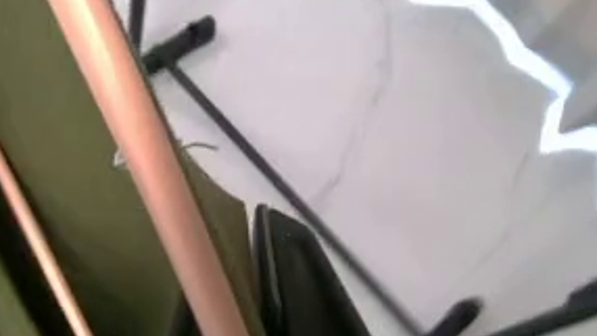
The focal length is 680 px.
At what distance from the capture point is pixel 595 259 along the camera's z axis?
1.352 meters

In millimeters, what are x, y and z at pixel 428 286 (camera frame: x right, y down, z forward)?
(228, 214, 1231)

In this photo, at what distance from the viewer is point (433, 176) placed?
1339 mm

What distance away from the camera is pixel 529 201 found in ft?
4.508

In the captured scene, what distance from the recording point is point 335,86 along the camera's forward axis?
1371 mm

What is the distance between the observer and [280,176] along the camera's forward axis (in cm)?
124.8

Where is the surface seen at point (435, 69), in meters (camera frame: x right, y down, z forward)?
(0.268, -0.194, 1.454)

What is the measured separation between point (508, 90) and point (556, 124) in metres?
0.117

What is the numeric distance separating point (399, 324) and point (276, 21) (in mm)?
644

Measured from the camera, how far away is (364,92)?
1.382 metres

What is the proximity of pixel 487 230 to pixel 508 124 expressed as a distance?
24.8cm

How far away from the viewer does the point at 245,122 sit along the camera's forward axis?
127.8 centimetres

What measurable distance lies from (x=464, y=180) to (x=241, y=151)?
17.18 inches

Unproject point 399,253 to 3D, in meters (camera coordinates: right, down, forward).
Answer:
(0.177, 0.156, 1.244)

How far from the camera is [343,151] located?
1310 mm

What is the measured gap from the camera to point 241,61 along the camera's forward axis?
4.387 feet

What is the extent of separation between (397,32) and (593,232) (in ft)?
1.806

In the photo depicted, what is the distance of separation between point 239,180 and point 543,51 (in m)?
0.720
